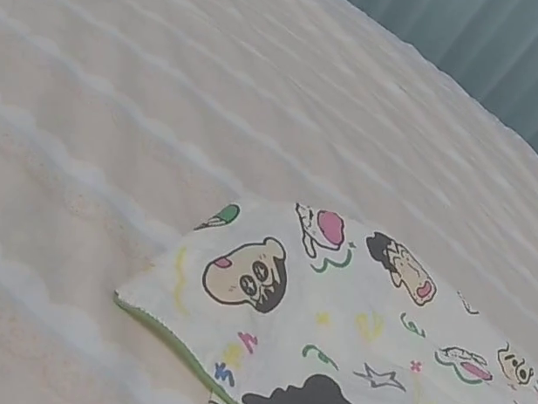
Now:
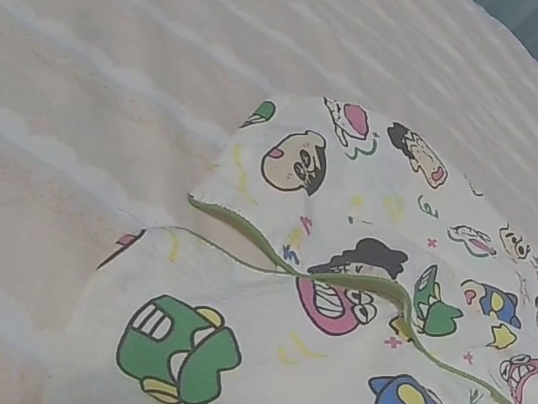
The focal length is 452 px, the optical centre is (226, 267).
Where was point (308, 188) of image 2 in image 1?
[259, 303]
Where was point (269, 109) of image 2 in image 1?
[231, 212]
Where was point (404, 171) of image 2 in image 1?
[384, 286]
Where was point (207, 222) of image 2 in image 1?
[132, 329]
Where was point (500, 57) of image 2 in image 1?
[512, 166]
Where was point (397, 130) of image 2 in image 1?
[378, 240]
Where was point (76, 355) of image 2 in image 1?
out of view
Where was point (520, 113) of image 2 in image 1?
[531, 224]
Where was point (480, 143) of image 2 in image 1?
[482, 256]
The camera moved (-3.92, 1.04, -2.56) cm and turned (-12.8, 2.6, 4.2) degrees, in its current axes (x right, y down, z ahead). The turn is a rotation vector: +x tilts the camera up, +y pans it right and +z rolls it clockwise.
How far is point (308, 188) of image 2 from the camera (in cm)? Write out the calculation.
Same point in image 1: (259, 303)
Lens distortion: small
Without the rotation = (259, 303) rotated by (12.8, -2.6, -4.2) degrees = (237, 200)
Shift in x = 237 - 308 = -71 px
Pixels from centre = 237 - 226 = 11 px
Depth = (focal length * move right - pixels from centre * move ahead) / shift = (452 * (-3.92) - 11 * (-2.56)) / (-71) = (-1771.84 - (-28.16)) / (-71) = -1743.68 / (-71) = 24.6 cm
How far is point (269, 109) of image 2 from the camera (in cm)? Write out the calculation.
Same point in image 1: (231, 212)
Lens distortion: small
Without the rotation = (231, 212) rotated by (12.8, -2.6, -4.2) degrees = (202, 105)
Shift in x = 202 - 269 = -67 px
Pixels from centre = 202 - 226 = -24 px
Depth = (focal length * move right - pixels from centre * move ahead) / shift = (452 * (-3.92) - (-24) * (-2.56)) / (-67) = (-1771.84 - 61.44) / (-67) = -1833.28 / (-67) = 27.4 cm
